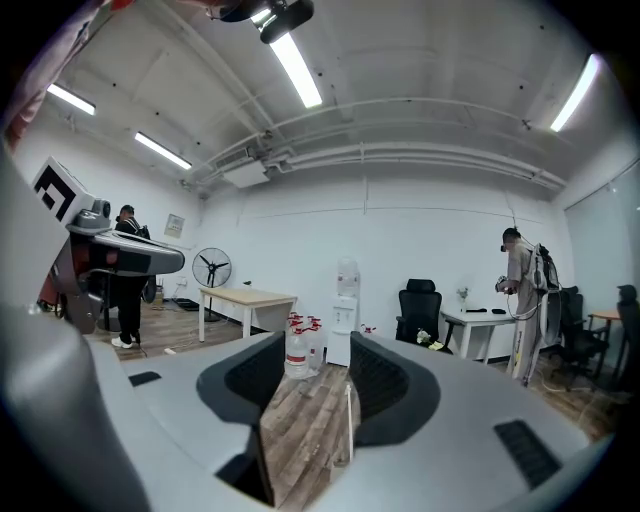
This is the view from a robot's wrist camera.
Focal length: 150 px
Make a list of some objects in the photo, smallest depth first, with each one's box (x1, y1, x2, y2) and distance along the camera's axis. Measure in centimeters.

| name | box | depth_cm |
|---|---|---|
| clear plastic water jug | [284, 328, 309, 379] | 128.9 |
| light wooden table | [199, 287, 297, 342] | 146.0 |
| black office chair | [396, 279, 442, 343] | 153.3 |
| clear plastic water jug | [307, 322, 324, 370] | 154.3 |
| white water dispenser | [327, 258, 359, 366] | 168.8 |
| clear plastic water jug | [337, 257, 358, 297] | 177.7 |
| black standing fan | [192, 248, 232, 322] | 250.7 |

